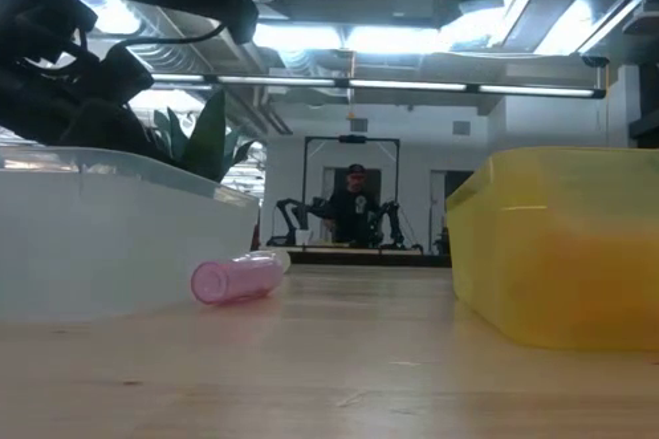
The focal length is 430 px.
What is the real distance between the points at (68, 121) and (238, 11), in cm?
15.8
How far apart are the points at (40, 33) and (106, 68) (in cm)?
5.4
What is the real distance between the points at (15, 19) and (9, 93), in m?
0.062
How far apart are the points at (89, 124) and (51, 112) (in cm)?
7.9
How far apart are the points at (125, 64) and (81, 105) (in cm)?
8.9
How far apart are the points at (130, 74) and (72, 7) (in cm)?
7.2
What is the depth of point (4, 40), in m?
0.367
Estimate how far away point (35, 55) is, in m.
0.385
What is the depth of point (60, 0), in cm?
37.6
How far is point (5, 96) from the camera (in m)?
0.362
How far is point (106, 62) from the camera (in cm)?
39.3
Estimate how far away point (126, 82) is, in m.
0.399
